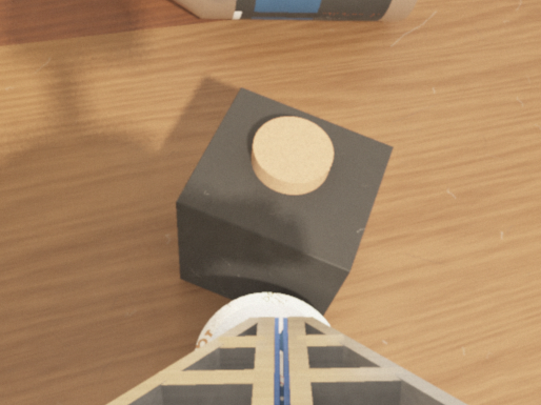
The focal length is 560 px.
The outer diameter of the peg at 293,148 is 2.9 cm.
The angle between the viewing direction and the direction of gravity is 32°.
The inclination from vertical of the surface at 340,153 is 90°.
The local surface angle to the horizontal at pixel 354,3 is 84°.
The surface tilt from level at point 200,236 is 90°.
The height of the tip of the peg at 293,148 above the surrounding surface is 0.8 cm.
